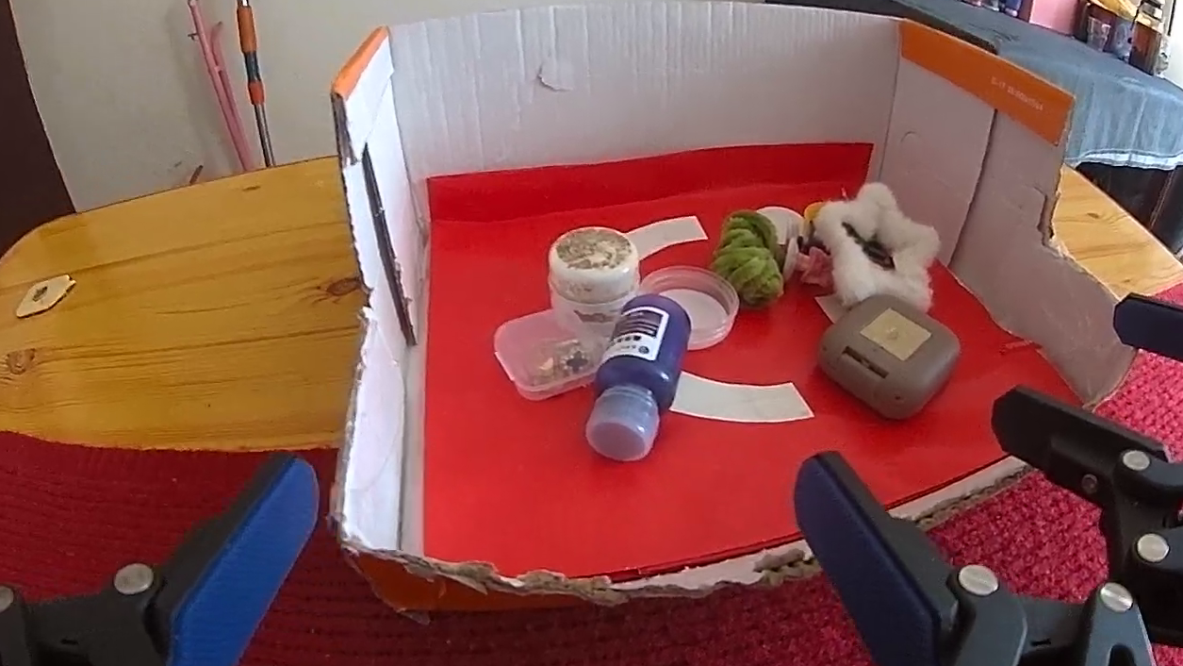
Operator: how wide would u say the toppled blue bottle is
Tell me briefly.
Robot: Close to 1.0 inches.
Operator: The toppled blue bottle or the torn white box, farther from camera? Answer in a sentence.
Robot: That would be the torn white box.
